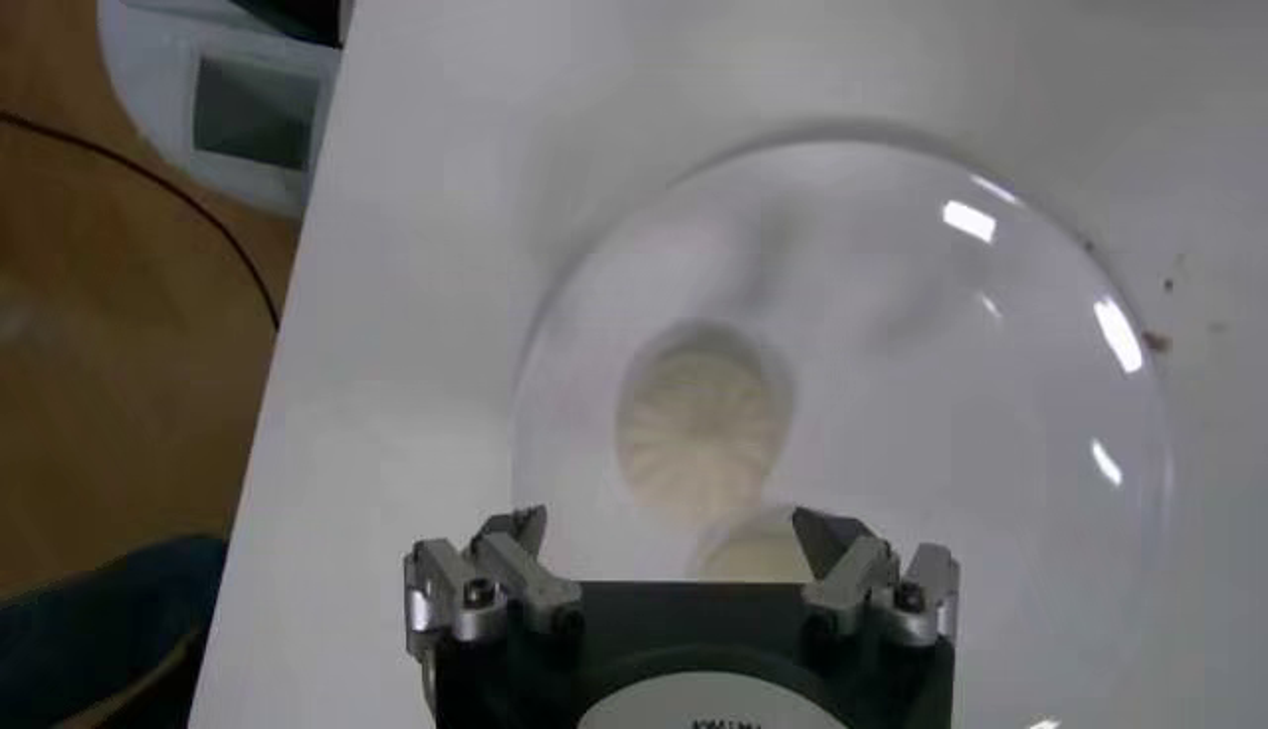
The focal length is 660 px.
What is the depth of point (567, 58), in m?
0.34
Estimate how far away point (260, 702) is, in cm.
34.4
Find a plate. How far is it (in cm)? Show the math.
Position in the image: (932, 317)
Opposite edges: (559, 291), (1165, 525)
Apparent span = √((1165 - 559)² + (525 - 291)²) = 650 px
Actual span ≈ 31.2 cm
Depth = focal length · actual span / apparent span = 660 · 31.2 / 650 = 31.7 cm
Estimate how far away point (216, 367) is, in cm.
117.2
